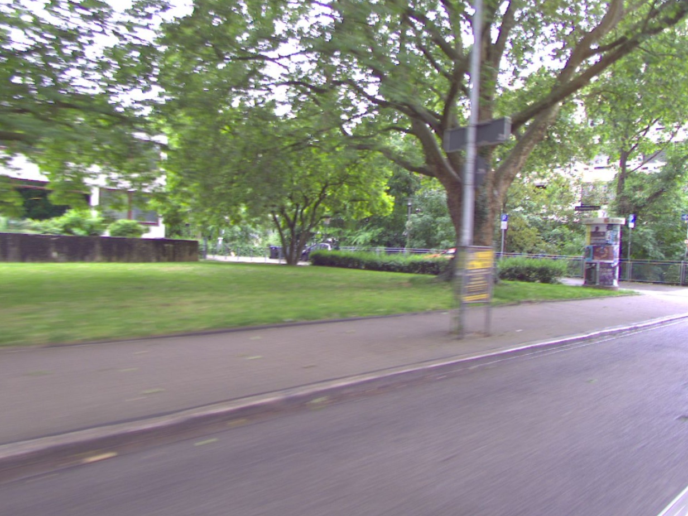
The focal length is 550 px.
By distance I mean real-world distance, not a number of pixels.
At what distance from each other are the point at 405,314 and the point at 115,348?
6.40m

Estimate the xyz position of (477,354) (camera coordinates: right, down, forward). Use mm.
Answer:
(1894, 1341, 8218)

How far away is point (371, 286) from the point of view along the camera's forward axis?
16.5 metres

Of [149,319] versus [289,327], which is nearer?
[149,319]

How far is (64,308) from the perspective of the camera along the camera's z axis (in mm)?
8924

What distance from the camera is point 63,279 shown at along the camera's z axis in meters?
14.8

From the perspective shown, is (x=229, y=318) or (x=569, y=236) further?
(x=569, y=236)

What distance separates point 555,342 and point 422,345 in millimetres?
3067

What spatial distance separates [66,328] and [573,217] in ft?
132

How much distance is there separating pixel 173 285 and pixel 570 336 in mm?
9597

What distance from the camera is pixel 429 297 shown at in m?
14.1

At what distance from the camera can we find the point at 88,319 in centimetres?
792

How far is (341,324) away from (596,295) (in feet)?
41.1

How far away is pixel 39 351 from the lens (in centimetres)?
631

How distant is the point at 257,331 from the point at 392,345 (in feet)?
6.98

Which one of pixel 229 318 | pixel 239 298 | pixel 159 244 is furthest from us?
pixel 159 244

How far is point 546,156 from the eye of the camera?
2938 cm

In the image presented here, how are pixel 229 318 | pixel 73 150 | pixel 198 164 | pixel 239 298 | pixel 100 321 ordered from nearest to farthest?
pixel 100 321 < pixel 229 318 < pixel 239 298 < pixel 198 164 < pixel 73 150

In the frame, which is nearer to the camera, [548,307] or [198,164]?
[548,307]

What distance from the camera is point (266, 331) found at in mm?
8825

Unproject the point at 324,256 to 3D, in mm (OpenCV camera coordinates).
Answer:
(-1275, -87, 34625)

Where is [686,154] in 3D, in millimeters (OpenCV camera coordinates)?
(17566, -5152, 30693)

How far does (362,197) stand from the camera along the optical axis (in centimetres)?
3367
